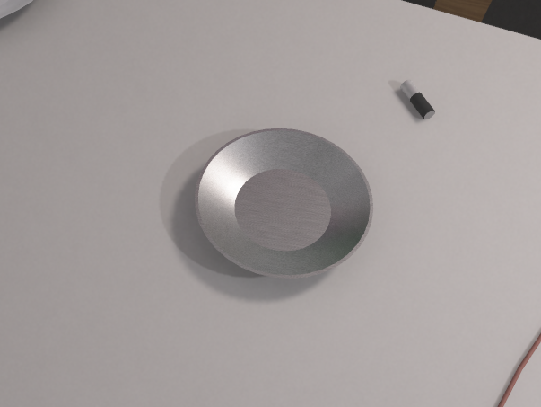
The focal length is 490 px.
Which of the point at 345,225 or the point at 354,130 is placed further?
the point at 354,130

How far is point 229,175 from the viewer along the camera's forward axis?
467 millimetres

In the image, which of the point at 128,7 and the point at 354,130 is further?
the point at 128,7

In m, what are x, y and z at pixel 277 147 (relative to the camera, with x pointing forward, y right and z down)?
(0.485, 0.007, -0.055)

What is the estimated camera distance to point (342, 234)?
438 millimetres

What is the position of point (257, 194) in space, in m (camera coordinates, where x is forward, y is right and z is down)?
(0.466, -0.013, -0.009)

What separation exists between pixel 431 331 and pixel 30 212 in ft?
1.202

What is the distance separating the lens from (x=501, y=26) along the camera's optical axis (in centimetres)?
195.8

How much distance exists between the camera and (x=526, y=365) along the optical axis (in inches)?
15.63

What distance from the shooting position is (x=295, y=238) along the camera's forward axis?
17.43 inches

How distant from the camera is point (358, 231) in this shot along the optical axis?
432 millimetres

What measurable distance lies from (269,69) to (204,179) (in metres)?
0.186

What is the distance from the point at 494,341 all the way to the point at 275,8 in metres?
0.462

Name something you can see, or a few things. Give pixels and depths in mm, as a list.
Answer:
- plate (283, 203): 462 mm
- battery (417, 99): 536 mm

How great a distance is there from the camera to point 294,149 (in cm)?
48.5

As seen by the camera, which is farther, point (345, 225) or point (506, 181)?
point (506, 181)

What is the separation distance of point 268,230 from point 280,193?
42 millimetres

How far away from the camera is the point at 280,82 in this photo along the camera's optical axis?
0.556m
